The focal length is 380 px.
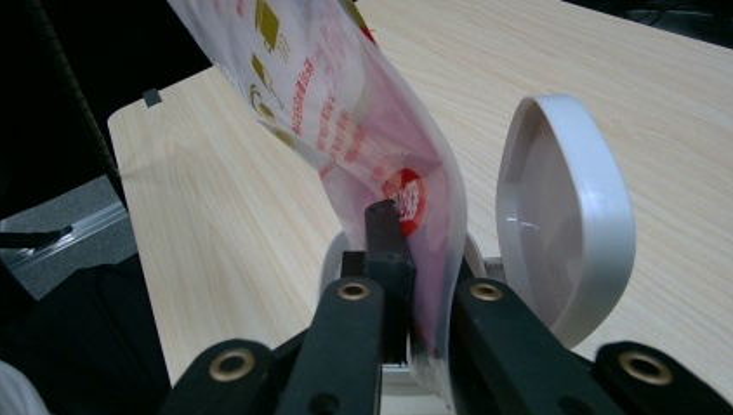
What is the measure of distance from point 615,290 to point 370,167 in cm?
7.9

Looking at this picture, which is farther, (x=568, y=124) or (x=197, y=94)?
(x=197, y=94)

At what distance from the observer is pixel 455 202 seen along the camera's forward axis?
0.079 meters

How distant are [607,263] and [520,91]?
1.165 ft

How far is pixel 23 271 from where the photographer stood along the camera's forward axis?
1201 millimetres

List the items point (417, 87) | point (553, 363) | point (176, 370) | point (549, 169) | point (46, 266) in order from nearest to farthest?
1. point (553, 363)
2. point (549, 169)
3. point (176, 370)
4. point (417, 87)
5. point (46, 266)

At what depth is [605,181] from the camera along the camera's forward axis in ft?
0.298

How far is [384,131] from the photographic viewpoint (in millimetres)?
106

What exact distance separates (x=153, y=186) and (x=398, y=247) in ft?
1.296

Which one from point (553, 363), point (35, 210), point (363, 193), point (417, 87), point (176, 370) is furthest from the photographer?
point (35, 210)

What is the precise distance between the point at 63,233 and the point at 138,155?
1.118 metres

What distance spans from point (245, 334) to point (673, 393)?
0.880ft

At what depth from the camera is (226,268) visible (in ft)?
1.038

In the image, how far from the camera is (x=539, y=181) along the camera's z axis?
13.9 centimetres

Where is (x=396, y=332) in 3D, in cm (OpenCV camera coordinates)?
(0.7, 2.9, 8.7)

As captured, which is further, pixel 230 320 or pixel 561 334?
pixel 230 320

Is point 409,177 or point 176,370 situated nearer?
point 409,177

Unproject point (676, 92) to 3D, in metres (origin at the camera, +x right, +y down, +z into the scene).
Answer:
(0.296, -0.109, 0.358)

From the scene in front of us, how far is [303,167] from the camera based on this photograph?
1.245 ft

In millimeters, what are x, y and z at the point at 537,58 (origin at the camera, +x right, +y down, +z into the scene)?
(196, -171, 430)

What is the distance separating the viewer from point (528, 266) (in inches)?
5.79

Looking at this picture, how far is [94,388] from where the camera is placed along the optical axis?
333mm
